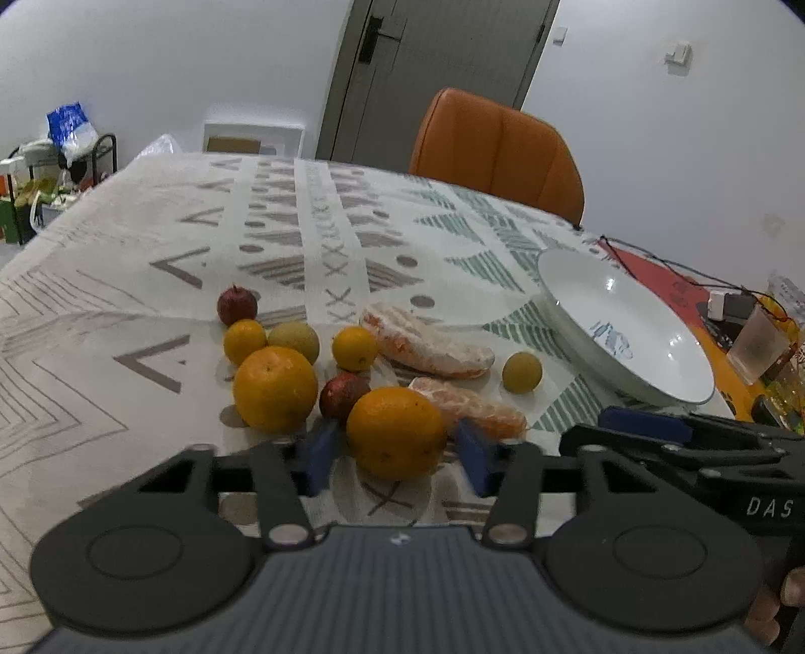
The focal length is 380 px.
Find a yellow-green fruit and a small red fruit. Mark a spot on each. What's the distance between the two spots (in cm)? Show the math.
Yellow-green fruit: pixel (524, 369), depth ≈ 22.3 cm
Small red fruit: pixel (236, 303), depth ≈ 20.0 cm
Gap in the image plane ≈ 17.5 cm
Depth gap = 22.3 − 20.0 = 2.3 cm
Distance = √(gap in the image plane² + depth gap²) = √(17.5² + 2.3²) = 17.7 cm
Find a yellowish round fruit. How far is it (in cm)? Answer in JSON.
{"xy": [244, 337], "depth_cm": 17.9}
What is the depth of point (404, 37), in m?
1.231
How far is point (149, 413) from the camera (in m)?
0.147
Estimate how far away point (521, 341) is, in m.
0.271
